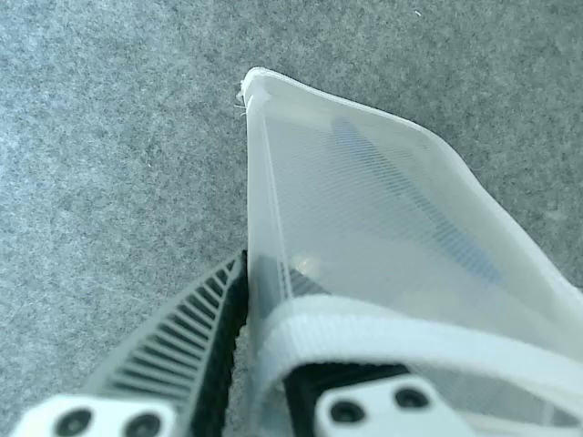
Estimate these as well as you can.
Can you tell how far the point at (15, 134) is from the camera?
0.226 m
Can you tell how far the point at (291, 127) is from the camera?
0.242 m
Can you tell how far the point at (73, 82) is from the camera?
0.228 m
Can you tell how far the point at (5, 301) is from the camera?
0.237 m
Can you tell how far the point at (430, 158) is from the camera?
0.265 m
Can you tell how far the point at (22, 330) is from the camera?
0.241 m
